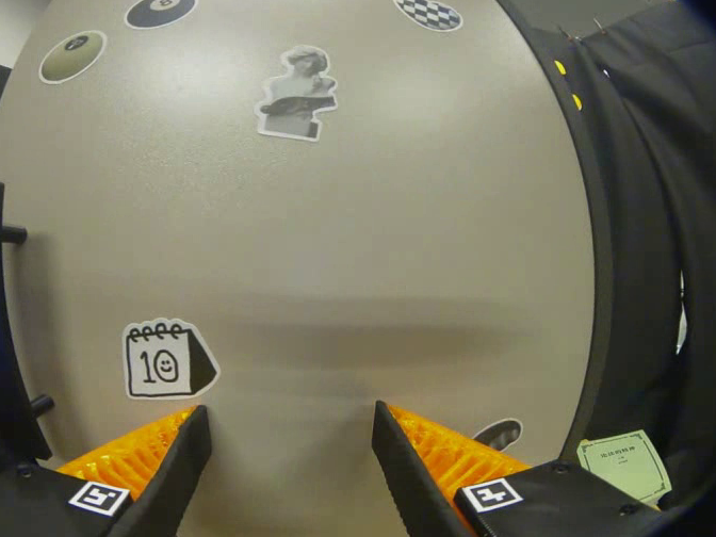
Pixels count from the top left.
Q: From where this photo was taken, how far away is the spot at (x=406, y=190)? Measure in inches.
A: 6.1 inches.
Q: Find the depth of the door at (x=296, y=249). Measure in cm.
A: 14.1 centimeters.
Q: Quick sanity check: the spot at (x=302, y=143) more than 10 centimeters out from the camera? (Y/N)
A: Y.
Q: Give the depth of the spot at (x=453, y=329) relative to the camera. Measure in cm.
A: 16.1 centimeters.
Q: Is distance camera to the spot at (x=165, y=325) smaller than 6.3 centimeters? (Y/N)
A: N.
